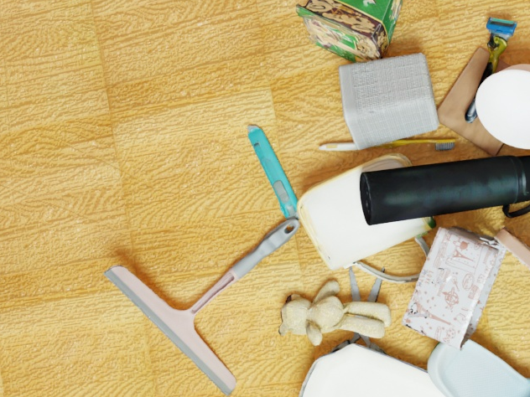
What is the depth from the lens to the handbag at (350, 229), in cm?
104.6
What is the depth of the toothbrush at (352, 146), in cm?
105.7
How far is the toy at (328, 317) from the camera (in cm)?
104.8
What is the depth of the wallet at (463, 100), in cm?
102.8
